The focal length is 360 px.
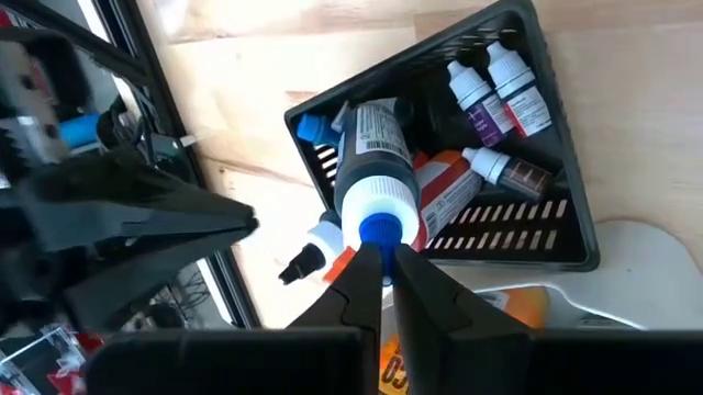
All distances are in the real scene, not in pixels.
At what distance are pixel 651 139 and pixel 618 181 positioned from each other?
0.02 m

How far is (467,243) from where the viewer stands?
196 mm

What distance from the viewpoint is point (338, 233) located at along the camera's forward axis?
0.18 m

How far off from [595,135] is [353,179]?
0.405ft

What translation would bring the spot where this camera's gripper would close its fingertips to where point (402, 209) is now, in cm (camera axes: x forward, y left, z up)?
(1.0, -0.6, 1.6)

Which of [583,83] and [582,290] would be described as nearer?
[582,290]

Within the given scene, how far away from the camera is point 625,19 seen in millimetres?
144

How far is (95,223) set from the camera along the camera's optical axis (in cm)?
14.3

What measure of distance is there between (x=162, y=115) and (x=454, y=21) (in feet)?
1.28

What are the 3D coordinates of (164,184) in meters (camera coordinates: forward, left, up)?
(0.163, 0.088, 0.007)

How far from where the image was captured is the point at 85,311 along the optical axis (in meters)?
0.15

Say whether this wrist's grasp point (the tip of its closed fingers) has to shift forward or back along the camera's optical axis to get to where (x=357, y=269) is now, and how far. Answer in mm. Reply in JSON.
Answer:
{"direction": "back", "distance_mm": 24}

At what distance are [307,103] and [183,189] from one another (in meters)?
0.09

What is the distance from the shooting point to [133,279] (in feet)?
0.51

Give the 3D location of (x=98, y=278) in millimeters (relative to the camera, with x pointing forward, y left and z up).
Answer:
(148, 108, -33)

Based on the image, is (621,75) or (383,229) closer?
(383,229)

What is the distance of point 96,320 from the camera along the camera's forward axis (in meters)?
0.15

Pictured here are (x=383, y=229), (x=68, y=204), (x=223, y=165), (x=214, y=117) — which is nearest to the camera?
(x=383, y=229)

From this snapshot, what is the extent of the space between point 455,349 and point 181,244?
131mm

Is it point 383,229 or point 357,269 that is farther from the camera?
point 383,229

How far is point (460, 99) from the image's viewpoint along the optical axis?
0.609ft

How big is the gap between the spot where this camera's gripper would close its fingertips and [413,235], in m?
0.02

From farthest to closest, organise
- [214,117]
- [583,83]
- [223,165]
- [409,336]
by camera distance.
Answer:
[223,165] > [214,117] > [583,83] > [409,336]

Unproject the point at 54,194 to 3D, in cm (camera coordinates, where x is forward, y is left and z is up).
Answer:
(13.6, 11.6, 0.2)

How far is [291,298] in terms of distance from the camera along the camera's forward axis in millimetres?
497

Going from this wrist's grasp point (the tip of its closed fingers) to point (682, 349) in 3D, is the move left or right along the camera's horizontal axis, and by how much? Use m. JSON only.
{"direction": "right", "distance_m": 0.022}

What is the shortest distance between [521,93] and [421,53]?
0.05m
